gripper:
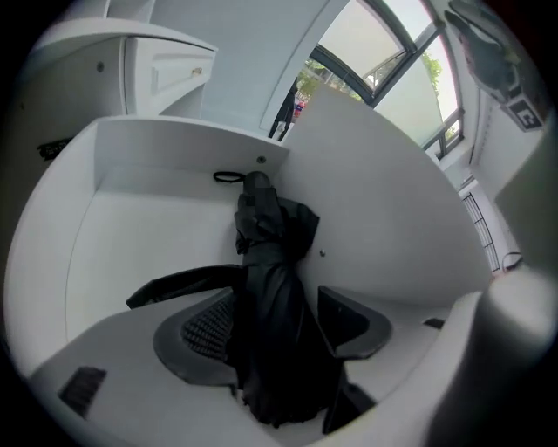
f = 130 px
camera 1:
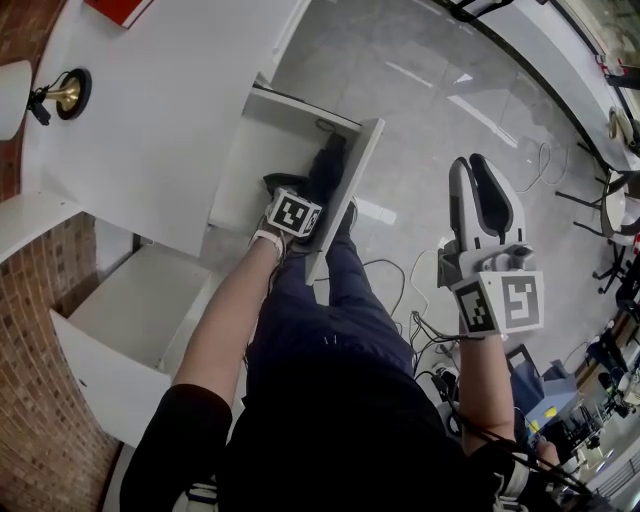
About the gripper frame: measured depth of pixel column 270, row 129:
95.4 cm
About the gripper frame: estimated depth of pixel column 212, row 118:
76.0 cm
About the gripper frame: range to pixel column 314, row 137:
12.7 cm
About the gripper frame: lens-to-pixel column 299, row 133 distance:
15.2 cm
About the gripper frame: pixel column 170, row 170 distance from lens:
15.1 cm
